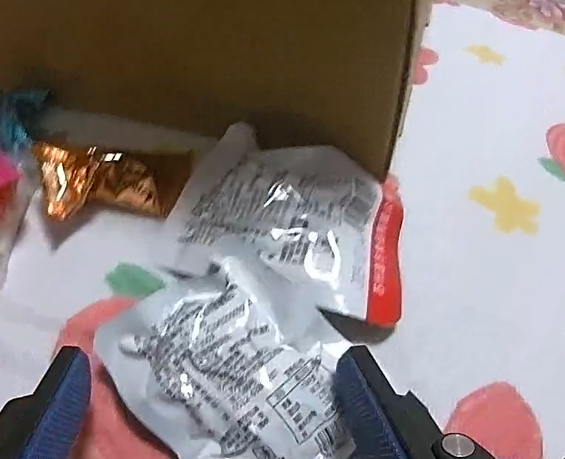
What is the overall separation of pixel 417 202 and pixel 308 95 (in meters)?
0.058

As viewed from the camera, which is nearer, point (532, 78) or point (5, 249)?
point (5, 249)

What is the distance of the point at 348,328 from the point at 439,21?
0.736ft

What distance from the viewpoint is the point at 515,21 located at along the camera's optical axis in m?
0.273

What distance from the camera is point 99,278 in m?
0.150

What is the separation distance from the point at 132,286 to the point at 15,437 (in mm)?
82

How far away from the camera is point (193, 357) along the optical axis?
114 millimetres

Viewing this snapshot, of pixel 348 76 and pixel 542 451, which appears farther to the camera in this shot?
pixel 348 76

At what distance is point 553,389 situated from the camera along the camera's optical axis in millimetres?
123

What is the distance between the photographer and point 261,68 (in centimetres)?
15.3

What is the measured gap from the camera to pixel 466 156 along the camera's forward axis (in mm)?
188

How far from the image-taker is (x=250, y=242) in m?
0.144

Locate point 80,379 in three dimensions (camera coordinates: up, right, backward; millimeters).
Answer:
(-38, -50, -103)

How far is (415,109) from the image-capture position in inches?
8.15

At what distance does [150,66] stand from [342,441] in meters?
0.151

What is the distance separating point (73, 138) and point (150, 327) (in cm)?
12.3

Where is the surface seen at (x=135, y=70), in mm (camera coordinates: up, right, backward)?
(66, -59, -174)

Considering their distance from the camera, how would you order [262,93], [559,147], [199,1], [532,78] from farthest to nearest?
[532,78] → [559,147] → [262,93] → [199,1]

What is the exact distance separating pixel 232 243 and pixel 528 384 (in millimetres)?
107

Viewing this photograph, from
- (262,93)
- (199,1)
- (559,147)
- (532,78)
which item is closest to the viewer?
(199,1)

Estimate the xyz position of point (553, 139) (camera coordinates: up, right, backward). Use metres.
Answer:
(0.044, 0.137, -0.196)

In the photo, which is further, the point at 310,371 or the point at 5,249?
the point at 5,249

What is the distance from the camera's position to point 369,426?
3.64 inches
